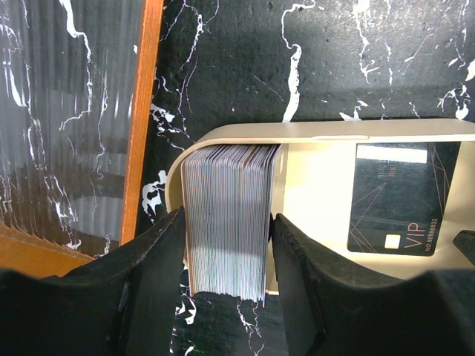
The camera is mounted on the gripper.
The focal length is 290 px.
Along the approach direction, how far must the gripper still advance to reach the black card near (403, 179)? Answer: approximately 3.2 cm
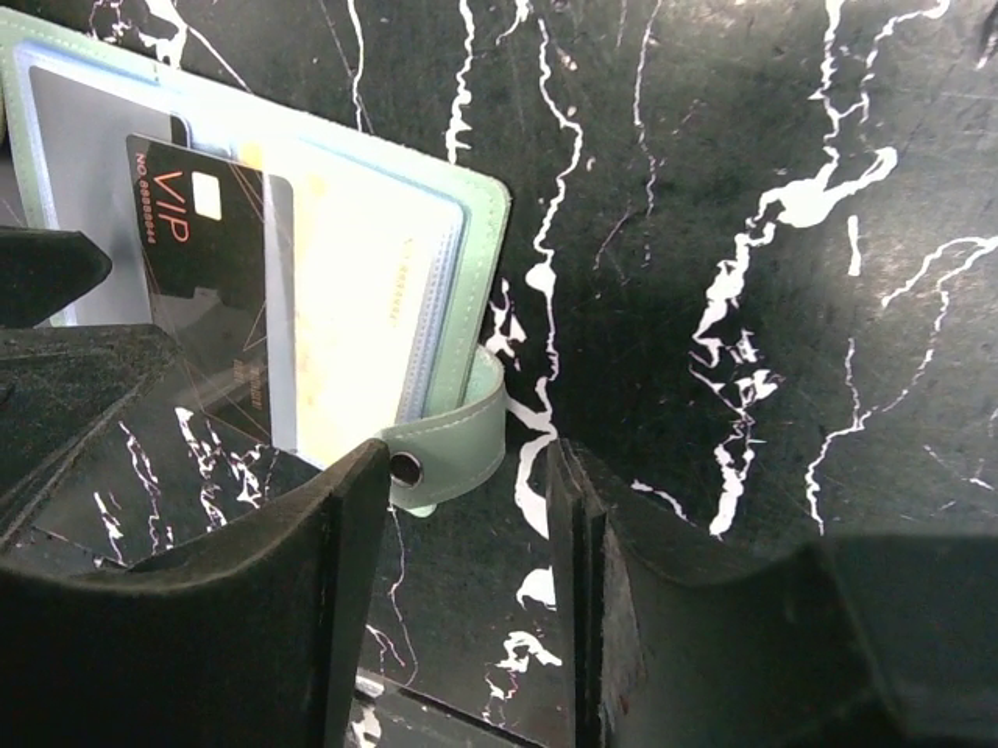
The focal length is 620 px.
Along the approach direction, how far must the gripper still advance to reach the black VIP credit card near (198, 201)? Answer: approximately 5.9 cm
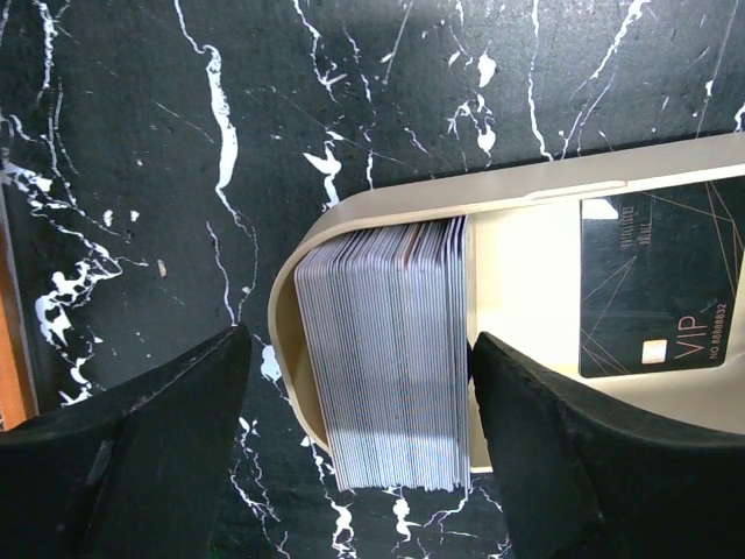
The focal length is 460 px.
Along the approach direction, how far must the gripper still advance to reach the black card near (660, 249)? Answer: approximately 3.3 cm
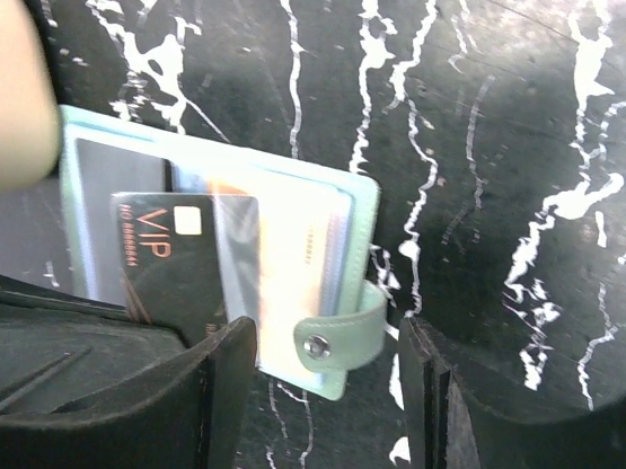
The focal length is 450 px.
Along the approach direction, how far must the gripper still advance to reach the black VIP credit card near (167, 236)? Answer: approximately 4.1 cm
